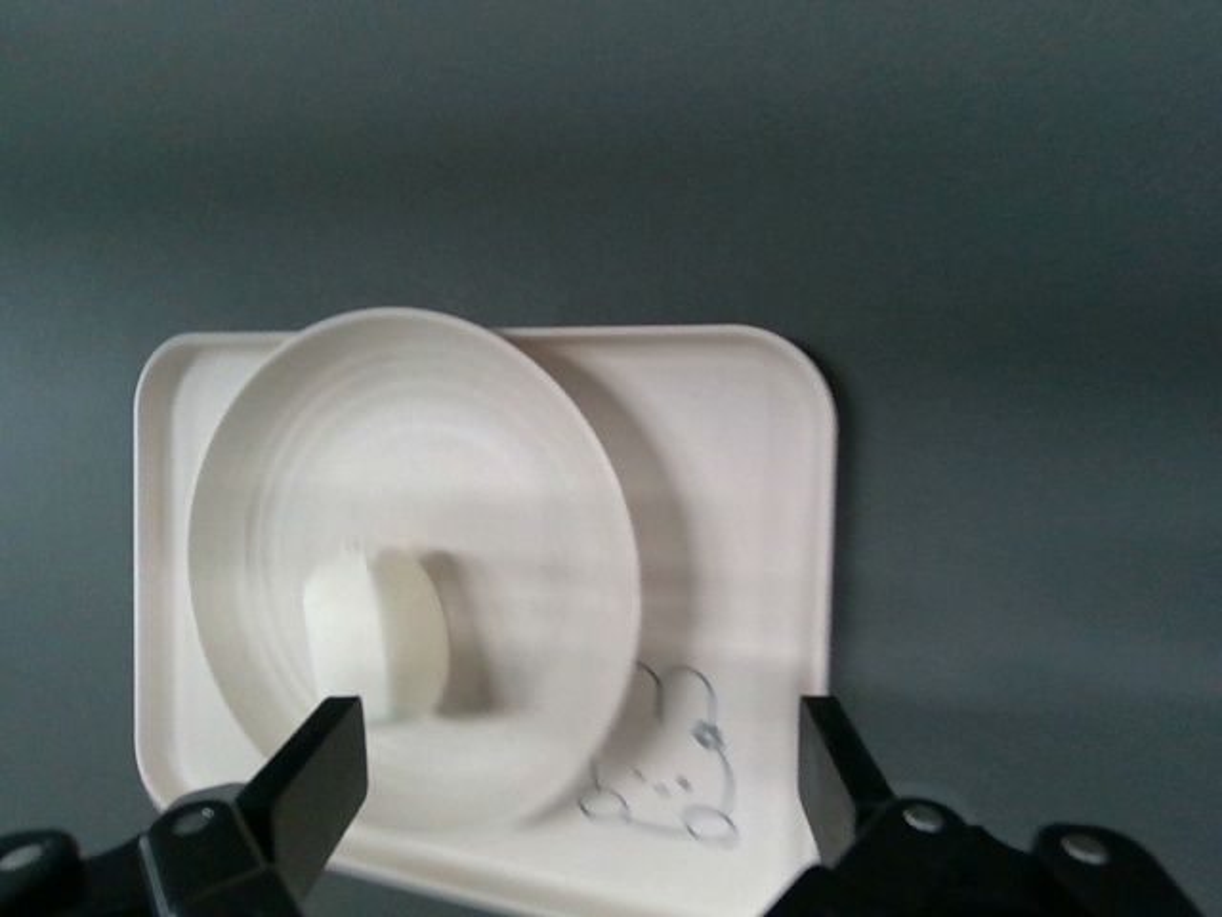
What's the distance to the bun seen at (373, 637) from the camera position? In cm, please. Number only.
30.3
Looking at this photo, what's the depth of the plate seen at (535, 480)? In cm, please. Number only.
28.7
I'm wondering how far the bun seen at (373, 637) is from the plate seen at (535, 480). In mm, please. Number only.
96
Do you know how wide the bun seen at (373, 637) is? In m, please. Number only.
0.060
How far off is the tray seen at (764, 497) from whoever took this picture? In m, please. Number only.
0.259
